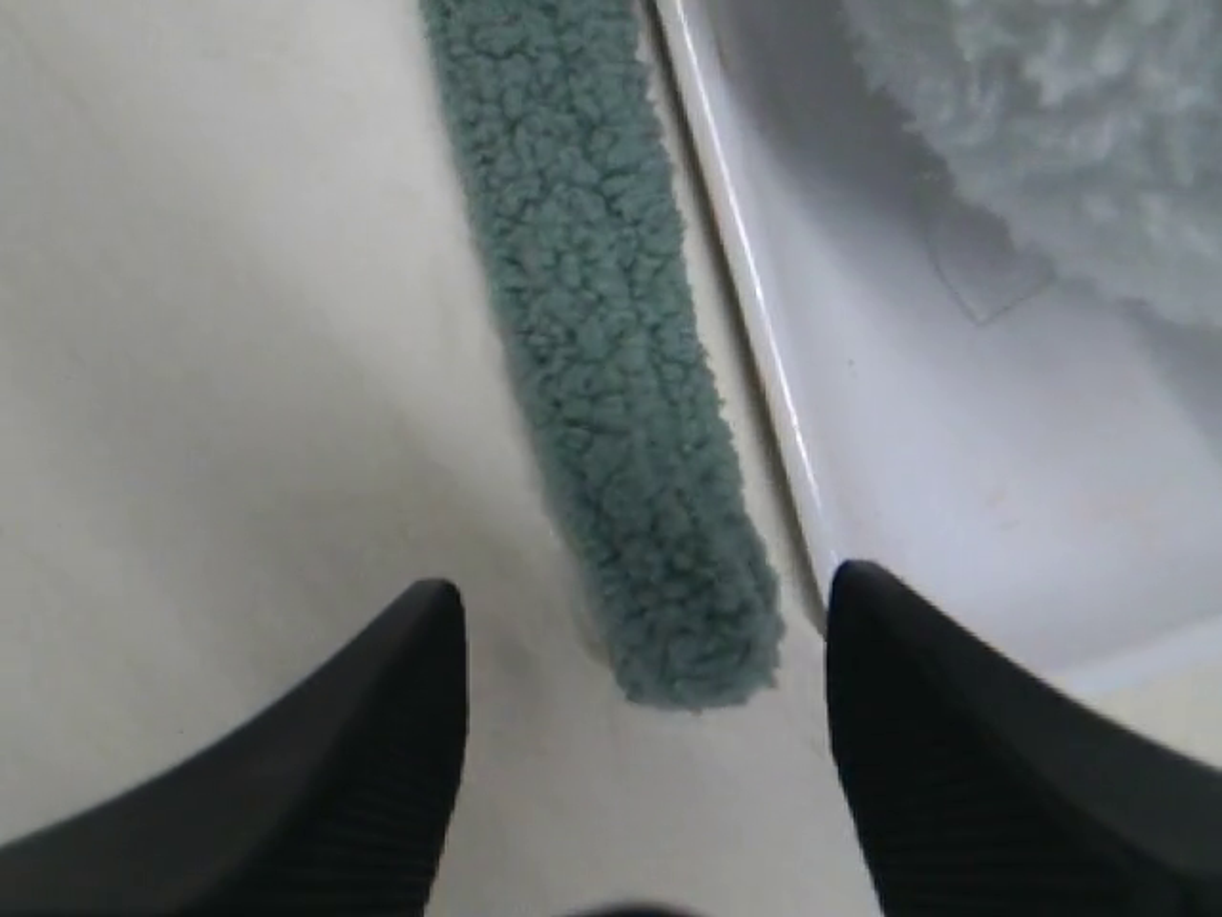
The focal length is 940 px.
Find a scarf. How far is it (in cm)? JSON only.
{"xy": [594, 325], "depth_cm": 15.2}
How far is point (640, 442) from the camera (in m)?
0.151
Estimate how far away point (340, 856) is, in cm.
7.3
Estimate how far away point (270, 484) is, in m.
0.161
